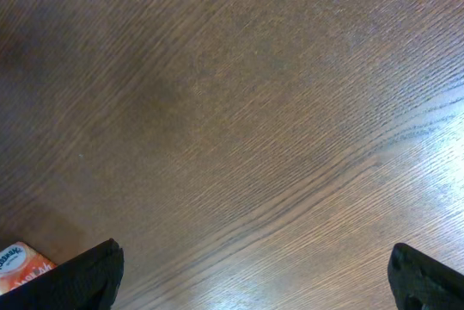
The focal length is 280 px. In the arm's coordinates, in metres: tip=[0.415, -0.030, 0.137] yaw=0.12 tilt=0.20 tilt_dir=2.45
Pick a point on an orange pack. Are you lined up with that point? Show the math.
Orange pack: pixel (19, 263)
Spot straight below the gripper: (279, 148)
Offset right in the image ≈ -0.252 m
Offset up in the image ≈ -0.123 m
Image right, in the arm's axes = (cos(yaw), sin(yaw)) = (cos(0.12), sin(0.12)) = (0.993, 0.120)
Image up, in the arm's axes = (-sin(yaw), cos(yaw)) = (-0.120, 0.993)
Move = offset right × image right + offset up × image up = -0.252 × (0.993, 0.120) + (-0.123) × (-0.120, 0.993) = (-0.235, -0.152) m
Goal = tip + move = (0.415, -0.030) + (-0.235, -0.152) = (0.180, -0.182) m
Length of the move = √((-0.235)² + (-0.152)²) = 0.280 m
Lined up (within 0.02 m)? 0.280 ≥ 0.02, so no
